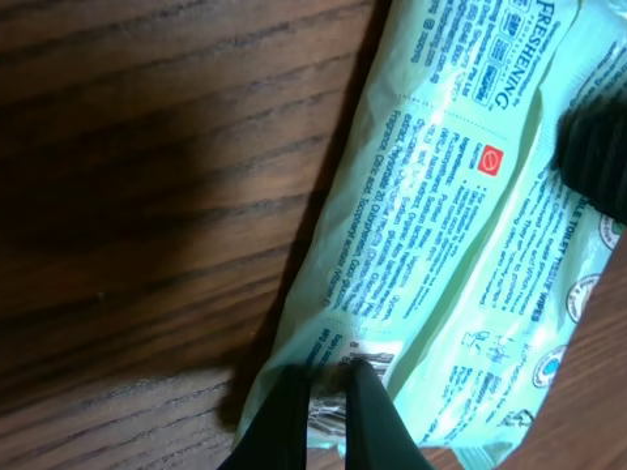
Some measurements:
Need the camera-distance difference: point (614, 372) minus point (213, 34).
Close to 9.1 cm.
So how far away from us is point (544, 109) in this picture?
About 8.2 cm from the camera.
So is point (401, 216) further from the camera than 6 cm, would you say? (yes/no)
yes
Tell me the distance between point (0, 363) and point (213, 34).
They're about 7.3 cm apart.
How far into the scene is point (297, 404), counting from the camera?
Approximately 7.4 cm.
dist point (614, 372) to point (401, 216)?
Roughly 14.9 cm in a straight line.
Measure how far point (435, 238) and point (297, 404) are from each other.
4.0 cm or so.
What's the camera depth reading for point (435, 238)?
Depth: 8.3 cm.
